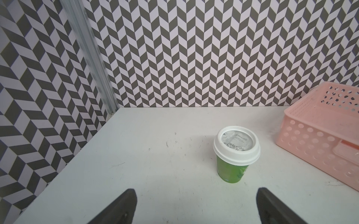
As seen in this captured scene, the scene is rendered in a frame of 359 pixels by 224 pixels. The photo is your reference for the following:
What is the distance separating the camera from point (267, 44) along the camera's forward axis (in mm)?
384

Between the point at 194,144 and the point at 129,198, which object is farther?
the point at 194,144

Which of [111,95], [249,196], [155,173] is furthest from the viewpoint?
[111,95]

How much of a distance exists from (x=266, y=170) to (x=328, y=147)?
106 mm

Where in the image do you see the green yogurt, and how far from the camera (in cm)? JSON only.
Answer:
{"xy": [233, 161], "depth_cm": 18.0}

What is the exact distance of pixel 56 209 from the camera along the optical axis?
0.636 feet

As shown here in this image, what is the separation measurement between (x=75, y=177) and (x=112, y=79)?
312 millimetres

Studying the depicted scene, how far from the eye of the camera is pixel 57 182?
0.23 metres

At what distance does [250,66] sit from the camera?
0.42m

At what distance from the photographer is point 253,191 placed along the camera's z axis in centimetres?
21.1

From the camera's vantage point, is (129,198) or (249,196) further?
(249,196)

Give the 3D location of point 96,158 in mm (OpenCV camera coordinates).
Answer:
(-200, 80, 270)

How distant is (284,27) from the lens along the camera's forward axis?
361mm

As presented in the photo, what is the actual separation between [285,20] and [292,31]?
0.132 feet

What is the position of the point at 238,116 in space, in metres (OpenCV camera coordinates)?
(0.156, -0.008, 0.401)

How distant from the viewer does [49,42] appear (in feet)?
0.93

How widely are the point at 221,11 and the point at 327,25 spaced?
0.31 metres

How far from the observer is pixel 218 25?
0.36 meters
